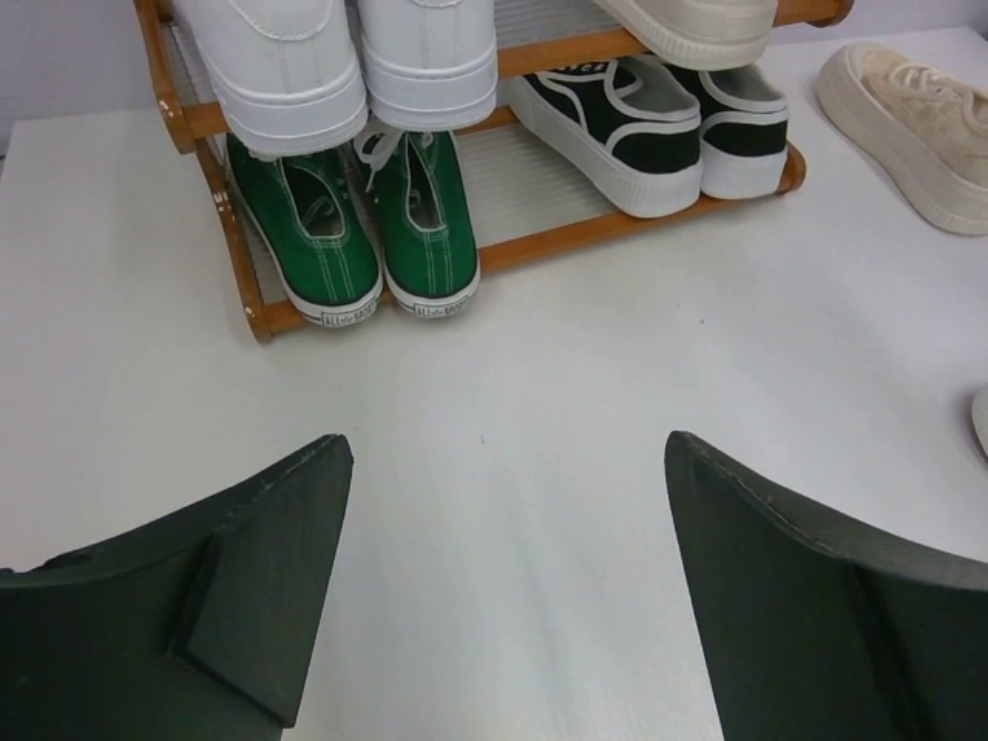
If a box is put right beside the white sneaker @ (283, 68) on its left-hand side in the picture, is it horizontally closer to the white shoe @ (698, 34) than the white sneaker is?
No

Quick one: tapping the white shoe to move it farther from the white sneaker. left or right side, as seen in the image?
Left

